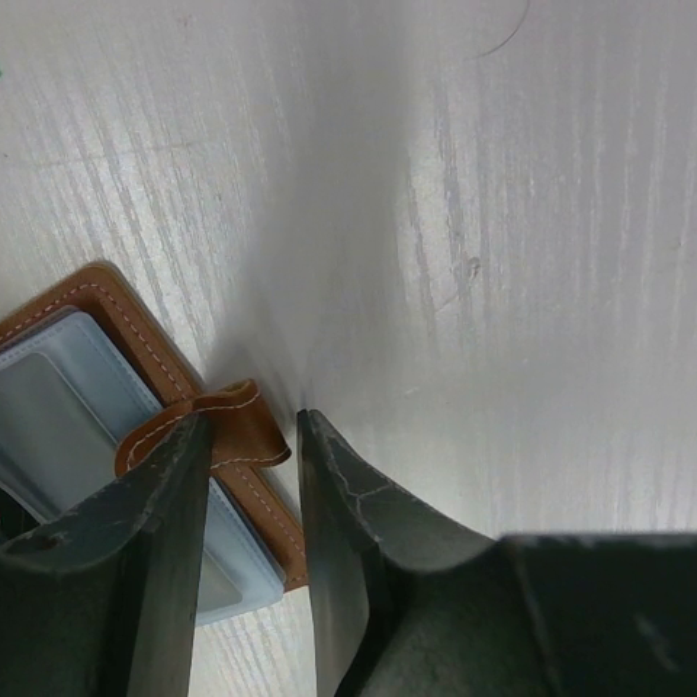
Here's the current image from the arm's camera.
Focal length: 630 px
The brown card holder at pixel x=249, y=443 is located 0.6 cm from the end effector's fingertips.
